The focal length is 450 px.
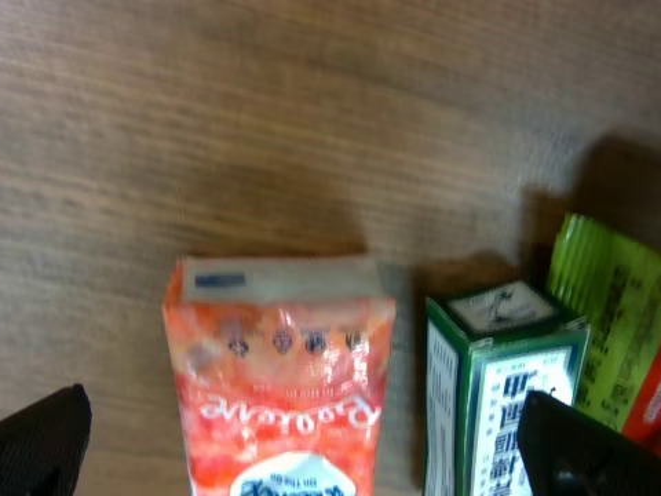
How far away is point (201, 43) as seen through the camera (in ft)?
0.32

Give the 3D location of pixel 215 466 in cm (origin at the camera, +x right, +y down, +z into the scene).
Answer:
(-2.9, 5.4, 10.9)

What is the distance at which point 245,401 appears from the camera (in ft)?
0.33

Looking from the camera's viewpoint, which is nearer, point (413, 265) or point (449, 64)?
point (449, 64)

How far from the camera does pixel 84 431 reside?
91 millimetres

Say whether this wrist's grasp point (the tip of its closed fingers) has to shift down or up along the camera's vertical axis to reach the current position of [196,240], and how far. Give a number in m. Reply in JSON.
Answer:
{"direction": "up", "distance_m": 0.037}

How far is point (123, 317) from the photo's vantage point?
4.87 inches

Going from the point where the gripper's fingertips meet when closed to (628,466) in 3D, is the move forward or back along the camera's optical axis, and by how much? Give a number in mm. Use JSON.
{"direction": "back", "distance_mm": 28}

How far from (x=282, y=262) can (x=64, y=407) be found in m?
0.06

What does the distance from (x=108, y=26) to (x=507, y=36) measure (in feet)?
0.29

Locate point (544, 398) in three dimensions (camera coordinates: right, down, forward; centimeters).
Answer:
(4.2, 3.0, 8.9)

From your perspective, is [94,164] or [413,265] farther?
[413,265]

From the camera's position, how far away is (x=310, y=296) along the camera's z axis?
0.10 m

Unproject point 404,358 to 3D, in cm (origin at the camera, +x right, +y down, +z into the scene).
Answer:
(2.3, 3.5, 14.4)

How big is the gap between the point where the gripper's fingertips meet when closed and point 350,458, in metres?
0.03

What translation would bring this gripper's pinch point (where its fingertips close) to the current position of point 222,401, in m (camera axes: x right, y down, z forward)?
(-0.019, 0.001, 0.007)

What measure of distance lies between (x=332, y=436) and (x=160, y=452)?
7.5 cm

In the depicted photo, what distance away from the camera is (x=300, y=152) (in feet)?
0.36

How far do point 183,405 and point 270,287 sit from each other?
35mm

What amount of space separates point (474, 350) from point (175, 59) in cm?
9.7

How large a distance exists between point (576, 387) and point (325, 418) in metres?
0.07

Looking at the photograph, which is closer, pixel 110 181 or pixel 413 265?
pixel 110 181

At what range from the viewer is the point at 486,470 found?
12.9 centimetres

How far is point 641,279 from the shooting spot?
0.11 metres

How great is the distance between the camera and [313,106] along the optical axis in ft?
0.34
